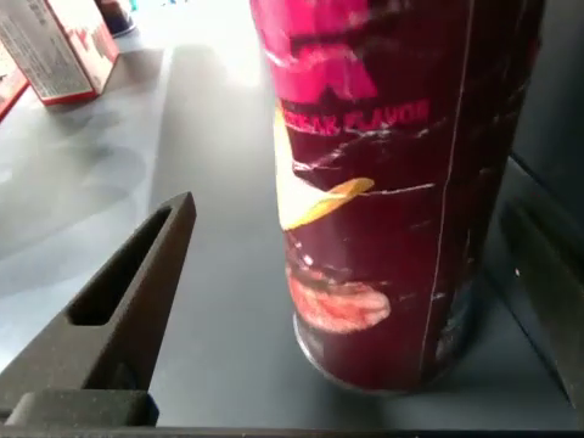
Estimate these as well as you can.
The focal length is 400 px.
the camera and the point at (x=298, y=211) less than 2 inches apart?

No

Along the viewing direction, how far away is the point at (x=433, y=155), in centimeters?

Approximately 7.4 centimeters

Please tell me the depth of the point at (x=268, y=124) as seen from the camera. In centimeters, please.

Approximately 30.4 centimeters

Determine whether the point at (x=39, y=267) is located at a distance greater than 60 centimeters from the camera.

No

